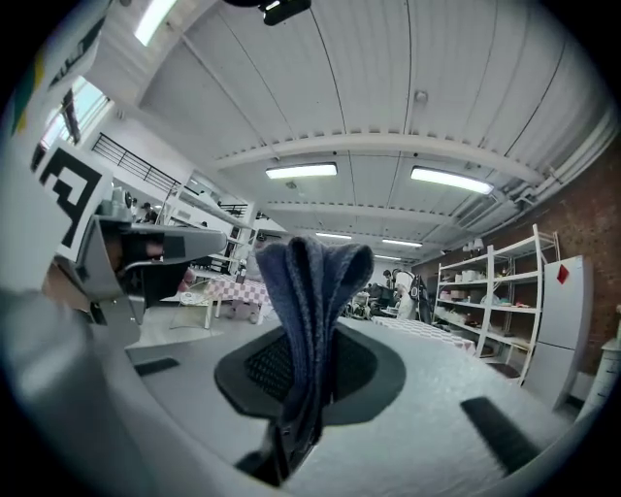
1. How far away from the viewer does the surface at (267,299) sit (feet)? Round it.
6 feet
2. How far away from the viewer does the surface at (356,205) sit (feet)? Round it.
11 feet
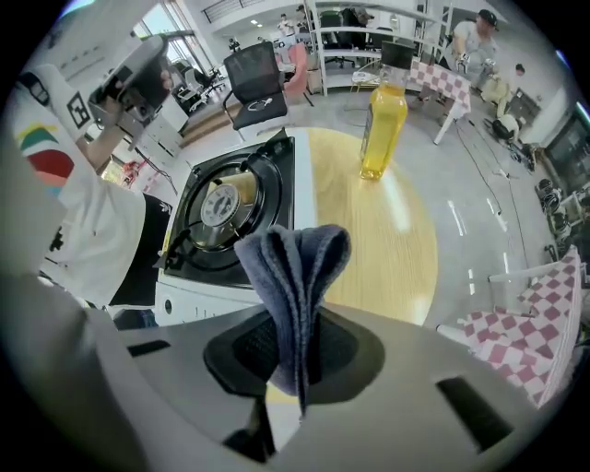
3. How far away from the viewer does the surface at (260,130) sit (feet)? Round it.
5 feet
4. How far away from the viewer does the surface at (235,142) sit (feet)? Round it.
5 feet
